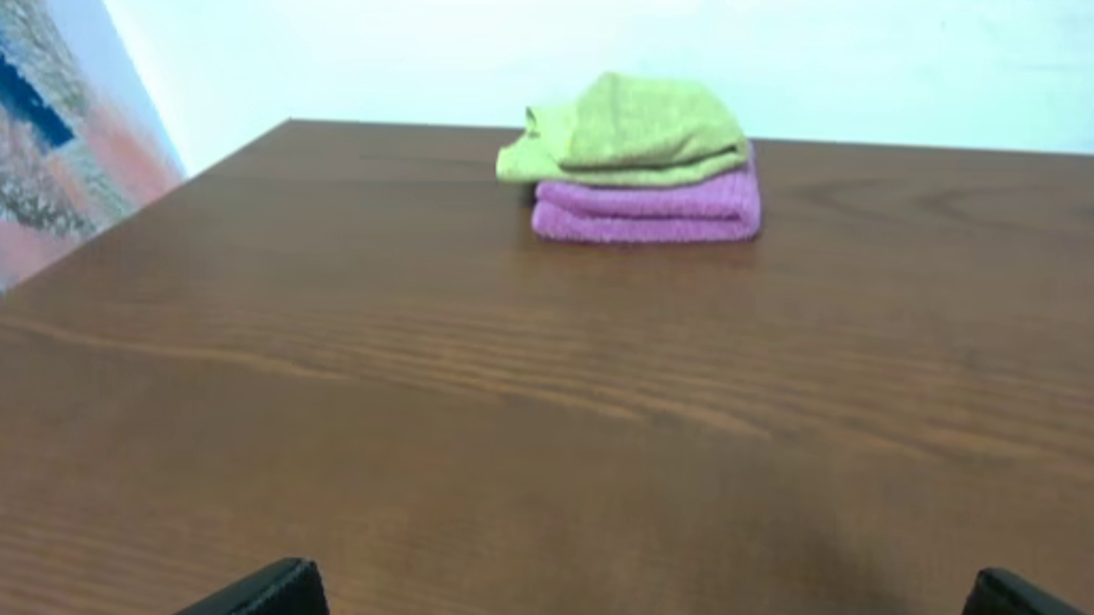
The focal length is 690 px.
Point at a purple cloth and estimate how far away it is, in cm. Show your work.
Location: (705, 211)
Endpoints: (532, 223), (759, 197)
Apparent span = √((759 - 532)² + (223 - 197)²) = 228 px
Real span ≈ 14.8 cm
Depth = focal length × real span / apparent span = 690 × 14.8 / 228 = 44.8 cm
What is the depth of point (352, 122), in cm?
67.2
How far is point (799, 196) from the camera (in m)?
0.50
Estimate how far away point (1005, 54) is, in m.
0.53
